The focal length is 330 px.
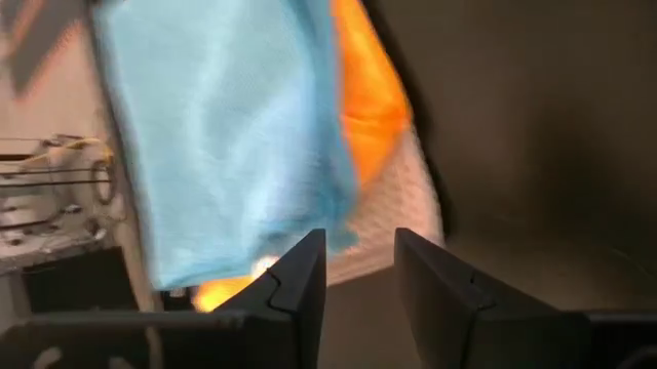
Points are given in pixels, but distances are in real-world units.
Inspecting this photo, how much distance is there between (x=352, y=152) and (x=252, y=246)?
0.070 m

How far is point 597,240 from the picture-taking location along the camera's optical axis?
4.95 inches

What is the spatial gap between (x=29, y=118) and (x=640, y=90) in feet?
11.672

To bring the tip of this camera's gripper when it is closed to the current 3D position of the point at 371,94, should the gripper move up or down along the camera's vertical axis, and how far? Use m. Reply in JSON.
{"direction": "up", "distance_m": 0.060}

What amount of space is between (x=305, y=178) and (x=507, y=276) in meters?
0.098

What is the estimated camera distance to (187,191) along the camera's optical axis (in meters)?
0.192

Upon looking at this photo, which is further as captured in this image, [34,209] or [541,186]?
[34,209]

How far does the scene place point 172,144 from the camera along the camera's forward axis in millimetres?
199

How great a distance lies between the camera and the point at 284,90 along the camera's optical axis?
0.488ft

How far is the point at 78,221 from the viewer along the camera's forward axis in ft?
7.710

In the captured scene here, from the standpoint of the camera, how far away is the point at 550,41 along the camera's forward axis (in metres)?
0.128

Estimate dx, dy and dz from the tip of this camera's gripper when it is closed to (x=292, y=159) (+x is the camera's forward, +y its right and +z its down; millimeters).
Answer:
(35, -27, -31)

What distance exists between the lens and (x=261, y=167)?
0.158 metres

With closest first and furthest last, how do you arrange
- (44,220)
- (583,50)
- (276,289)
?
(276,289)
(583,50)
(44,220)

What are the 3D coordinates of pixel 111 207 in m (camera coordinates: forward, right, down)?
(2.143, -1.430, 0.130)

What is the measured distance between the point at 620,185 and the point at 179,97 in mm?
216

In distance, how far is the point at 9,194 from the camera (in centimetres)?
254.2

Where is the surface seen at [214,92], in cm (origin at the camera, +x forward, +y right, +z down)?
(17.9, -6.3, -5.1)

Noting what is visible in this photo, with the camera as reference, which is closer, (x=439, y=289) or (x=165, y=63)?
(x=439, y=289)

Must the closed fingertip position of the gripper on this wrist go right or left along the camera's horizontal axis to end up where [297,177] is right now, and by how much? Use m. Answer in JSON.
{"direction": "left", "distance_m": 0.025}

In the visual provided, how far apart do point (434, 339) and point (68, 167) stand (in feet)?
10.028

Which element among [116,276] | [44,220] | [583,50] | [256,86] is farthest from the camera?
[44,220]

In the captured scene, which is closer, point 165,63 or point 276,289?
point 276,289

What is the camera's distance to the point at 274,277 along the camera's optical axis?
7.1 cm

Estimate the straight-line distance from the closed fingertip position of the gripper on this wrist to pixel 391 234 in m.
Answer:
0.048

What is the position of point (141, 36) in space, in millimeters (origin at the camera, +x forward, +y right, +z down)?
(210, -121, -97)

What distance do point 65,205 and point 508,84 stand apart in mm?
3067
